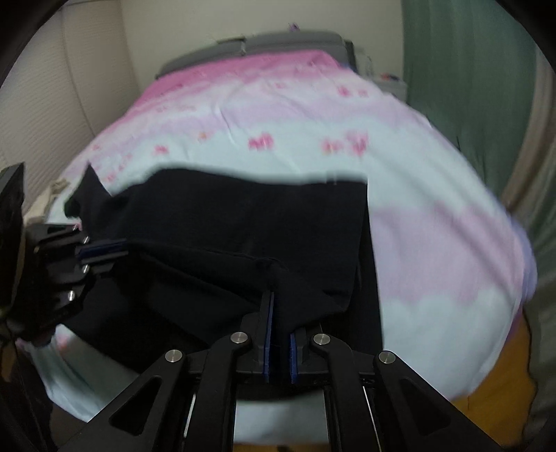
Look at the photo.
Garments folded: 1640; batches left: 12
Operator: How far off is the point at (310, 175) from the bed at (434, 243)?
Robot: ~205 mm.
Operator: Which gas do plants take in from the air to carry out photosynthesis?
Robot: Plants take in carbon dioxide for photosynthesis.
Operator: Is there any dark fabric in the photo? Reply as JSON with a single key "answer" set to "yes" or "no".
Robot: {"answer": "yes"}
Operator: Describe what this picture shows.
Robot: A black gripper holds up part of a dark garment lying on a bed with a pink and white floral cover.
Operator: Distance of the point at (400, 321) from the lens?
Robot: ~197 mm.
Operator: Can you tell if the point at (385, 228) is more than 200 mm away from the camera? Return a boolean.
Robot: True
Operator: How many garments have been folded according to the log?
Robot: The log says 1640 garments have been folded.
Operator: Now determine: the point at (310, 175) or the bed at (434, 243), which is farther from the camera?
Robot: The point at (310, 175).
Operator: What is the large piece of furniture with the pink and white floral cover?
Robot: A bed
